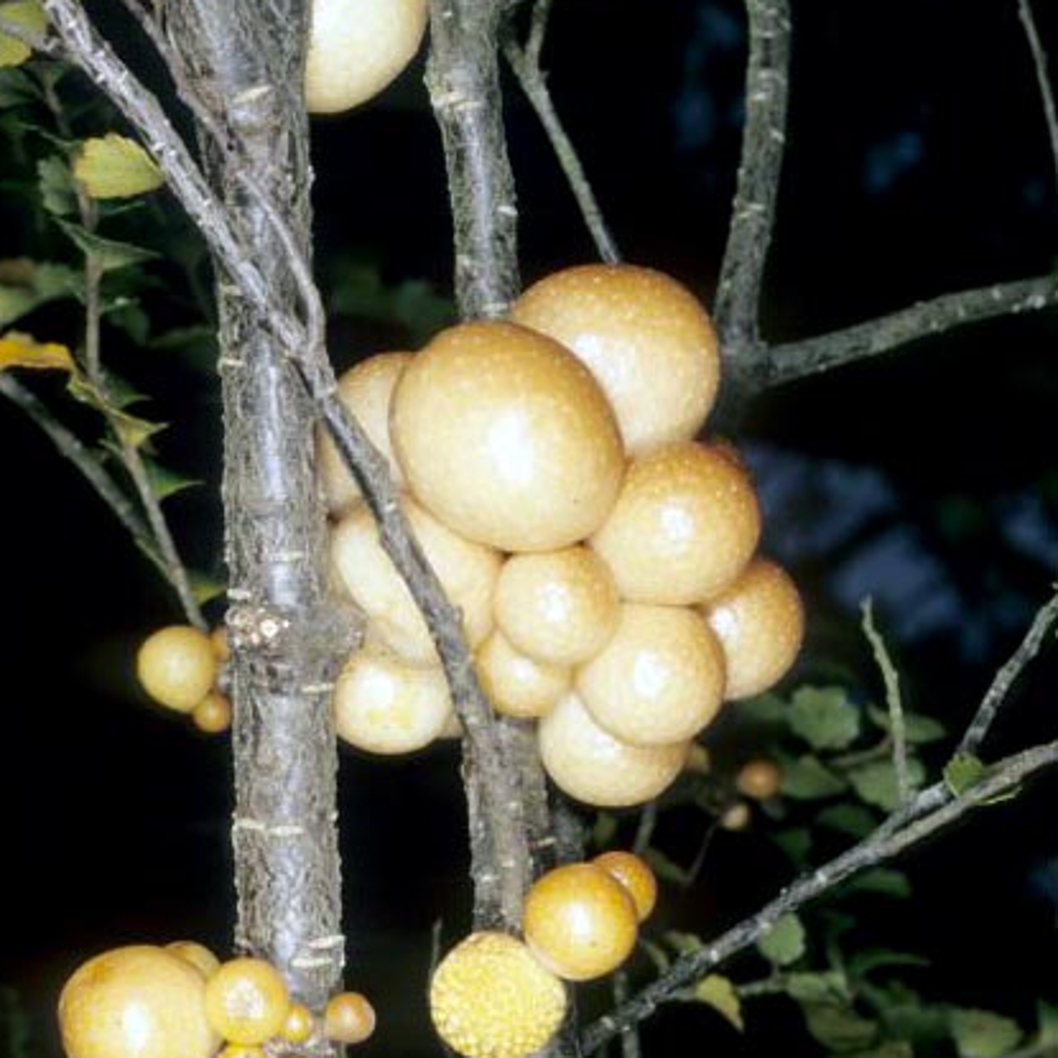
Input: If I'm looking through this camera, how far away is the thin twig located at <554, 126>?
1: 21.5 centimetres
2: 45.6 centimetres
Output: 2
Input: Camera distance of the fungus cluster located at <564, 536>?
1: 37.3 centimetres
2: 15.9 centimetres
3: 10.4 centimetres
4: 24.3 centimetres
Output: 1
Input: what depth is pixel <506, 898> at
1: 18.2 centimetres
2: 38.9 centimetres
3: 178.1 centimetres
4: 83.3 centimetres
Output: 2
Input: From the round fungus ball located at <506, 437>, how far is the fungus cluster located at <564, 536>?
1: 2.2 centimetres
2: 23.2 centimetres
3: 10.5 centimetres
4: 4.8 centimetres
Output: 1
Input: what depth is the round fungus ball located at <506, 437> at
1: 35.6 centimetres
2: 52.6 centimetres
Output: 1
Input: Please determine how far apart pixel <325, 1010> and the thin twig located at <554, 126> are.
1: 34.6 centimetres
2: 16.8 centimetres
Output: 2
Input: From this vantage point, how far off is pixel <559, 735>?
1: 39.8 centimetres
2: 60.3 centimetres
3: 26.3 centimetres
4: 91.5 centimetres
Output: 1
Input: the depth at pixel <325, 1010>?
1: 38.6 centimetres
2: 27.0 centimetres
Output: 1
